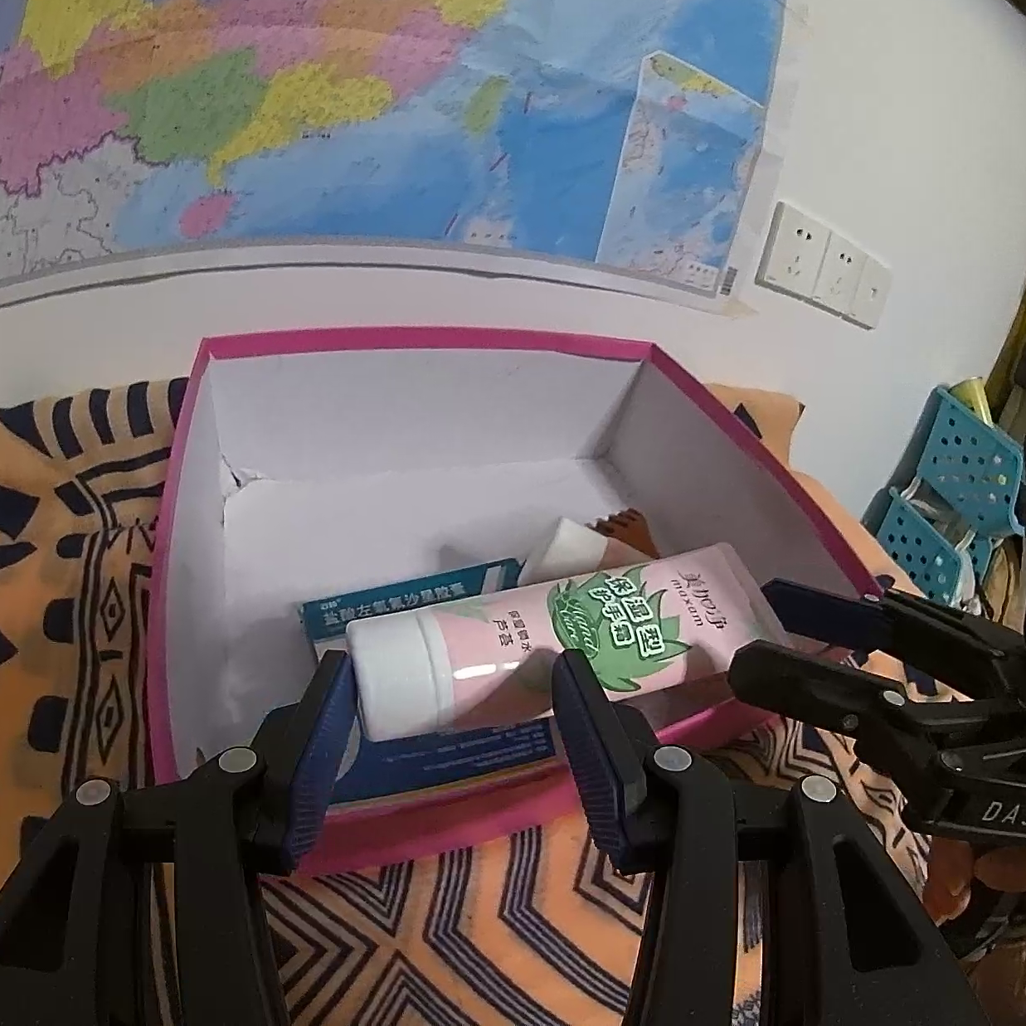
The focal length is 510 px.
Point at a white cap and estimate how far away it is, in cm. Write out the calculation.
Position in the image: (401, 664)
Edges: (391, 615), (412, 735)
Size in the image = √((412 - 391)² + (735 - 615)²) = 122 px
Actual size ≈ 3.0 cm
Depth = focal length · actual size / size in the image = 510 · 3.0 / 122 = 12.5 cm
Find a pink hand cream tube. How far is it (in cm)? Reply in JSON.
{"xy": [465, 664], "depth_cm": 12.1}
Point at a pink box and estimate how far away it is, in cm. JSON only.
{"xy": [337, 459], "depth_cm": 31.8}
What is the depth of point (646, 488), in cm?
35.4
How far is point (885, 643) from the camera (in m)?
0.137
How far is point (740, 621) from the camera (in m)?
0.150
